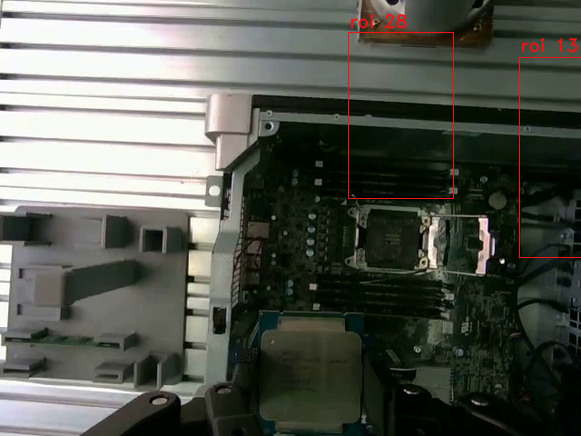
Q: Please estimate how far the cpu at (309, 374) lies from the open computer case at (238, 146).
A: 17.4 centimeters
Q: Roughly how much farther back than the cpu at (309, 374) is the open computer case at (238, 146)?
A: 11.9 centimeters
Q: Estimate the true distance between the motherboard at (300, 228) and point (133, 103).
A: 26.1 centimeters
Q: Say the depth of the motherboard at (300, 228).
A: 40.9 centimeters
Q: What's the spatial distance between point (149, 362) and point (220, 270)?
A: 22.4 centimeters
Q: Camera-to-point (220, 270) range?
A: 26.2 centimeters
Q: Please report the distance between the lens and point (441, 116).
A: 25.9 centimeters
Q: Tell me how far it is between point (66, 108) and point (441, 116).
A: 44.1 centimeters
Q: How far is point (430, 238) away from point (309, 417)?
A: 29.5 centimeters
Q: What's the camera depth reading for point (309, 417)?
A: 14.9 centimeters
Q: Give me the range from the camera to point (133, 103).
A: 44.7 centimeters
